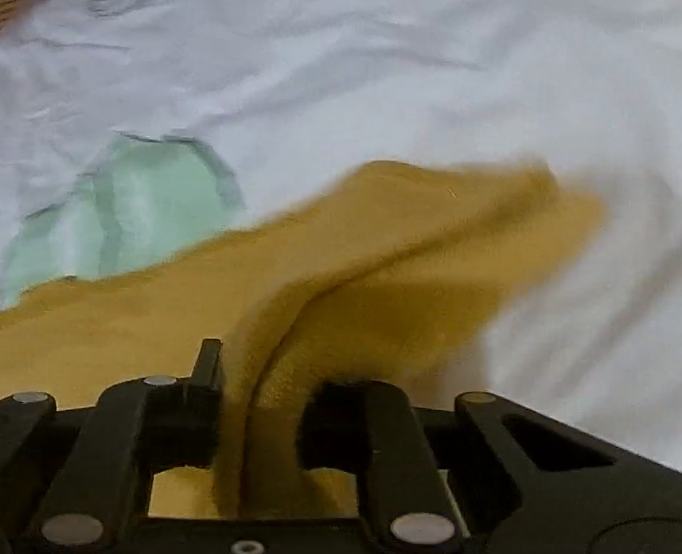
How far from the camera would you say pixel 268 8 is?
37.6 centimetres

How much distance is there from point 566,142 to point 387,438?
0.595ft

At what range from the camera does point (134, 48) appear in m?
0.479

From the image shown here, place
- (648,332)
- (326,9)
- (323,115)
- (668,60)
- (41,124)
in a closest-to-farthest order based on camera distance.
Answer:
(648,332) < (668,60) < (323,115) < (326,9) < (41,124)

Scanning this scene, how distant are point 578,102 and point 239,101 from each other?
0.201 meters

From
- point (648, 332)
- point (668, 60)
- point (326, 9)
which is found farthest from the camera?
point (326, 9)

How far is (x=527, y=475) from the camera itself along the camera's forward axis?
7.1 cm

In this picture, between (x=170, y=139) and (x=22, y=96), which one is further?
(x=22, y=96)

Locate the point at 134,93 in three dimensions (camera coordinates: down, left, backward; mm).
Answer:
(-144, 161, -433)

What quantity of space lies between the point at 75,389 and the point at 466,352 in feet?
0.652

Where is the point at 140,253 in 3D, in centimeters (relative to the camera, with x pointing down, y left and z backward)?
(-1.3, 11.5, -32.9)

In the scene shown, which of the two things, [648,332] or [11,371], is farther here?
[11,371]

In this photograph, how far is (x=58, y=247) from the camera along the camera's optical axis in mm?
369

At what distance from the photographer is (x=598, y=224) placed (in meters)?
0.203

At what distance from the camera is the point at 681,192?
7.53 inches

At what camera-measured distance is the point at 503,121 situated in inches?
9.58

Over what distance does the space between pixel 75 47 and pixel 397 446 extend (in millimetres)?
617

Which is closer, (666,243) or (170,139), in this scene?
(666,243)

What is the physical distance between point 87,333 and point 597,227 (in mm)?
258

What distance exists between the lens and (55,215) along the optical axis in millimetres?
386

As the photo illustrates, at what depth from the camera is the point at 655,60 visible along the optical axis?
216 millimetres

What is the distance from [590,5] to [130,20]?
1.451ft

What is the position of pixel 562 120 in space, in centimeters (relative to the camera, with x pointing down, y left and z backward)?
(-6.2, -9.3, -22.9)
